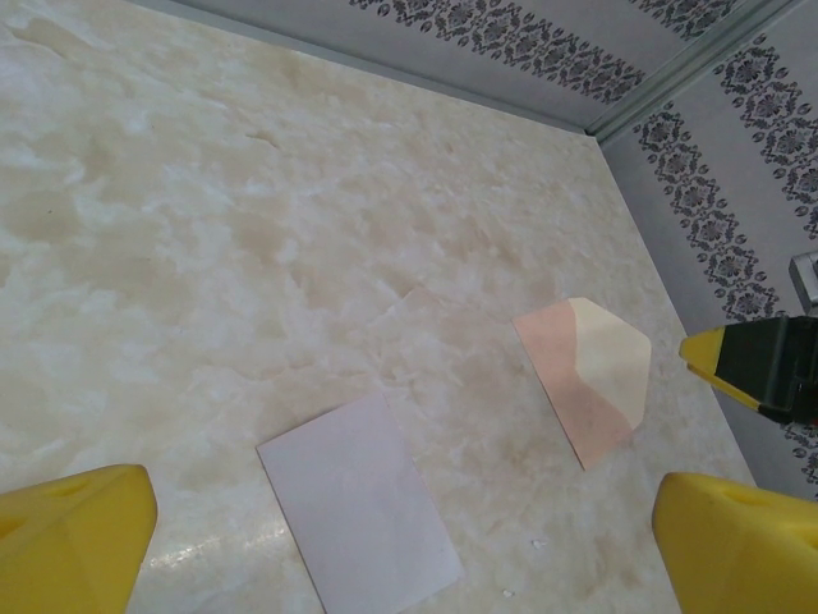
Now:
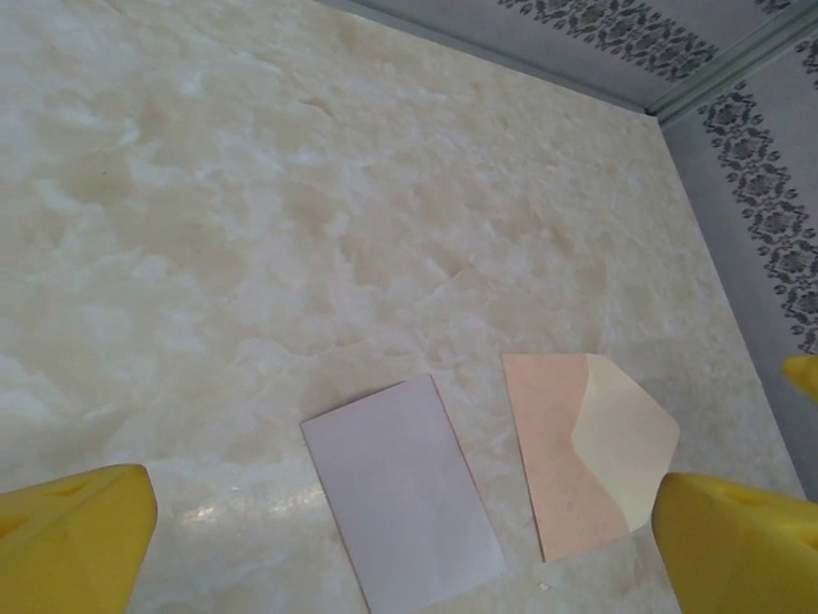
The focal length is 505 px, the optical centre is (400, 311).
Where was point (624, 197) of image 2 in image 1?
[568, 213]
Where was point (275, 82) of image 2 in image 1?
[221, 118]
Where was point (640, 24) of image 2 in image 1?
[571, 53]
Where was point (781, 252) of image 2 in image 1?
[718, 258]
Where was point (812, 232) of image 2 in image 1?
[743, 238]
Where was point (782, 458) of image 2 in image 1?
[733, 453]
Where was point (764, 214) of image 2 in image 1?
[700, 223]
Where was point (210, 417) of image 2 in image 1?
[164, 446]
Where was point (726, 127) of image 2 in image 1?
[659, 144]
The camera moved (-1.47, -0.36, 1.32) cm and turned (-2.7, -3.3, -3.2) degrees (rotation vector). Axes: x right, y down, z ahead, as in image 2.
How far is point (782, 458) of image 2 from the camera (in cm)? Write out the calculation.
Same point in image 1: (733, 453)
Lens distortion: small
Without the rotation = (733, 453) rotated by (2.7, 3.3, 3.2) degrees = (763, 452)
Parallax in x = 763 - 782 = -19 px
Pixels from centre = 763 - 400 = 363 px
Depth = (focal length · move right - pixels from centre · move ahead) / parallax = (505 · (-1.47) - 363 · 1.32) / (-19) = (-742.35 - 479.16) / (-19) = -1221.51 / (-19) = 64.3 cm
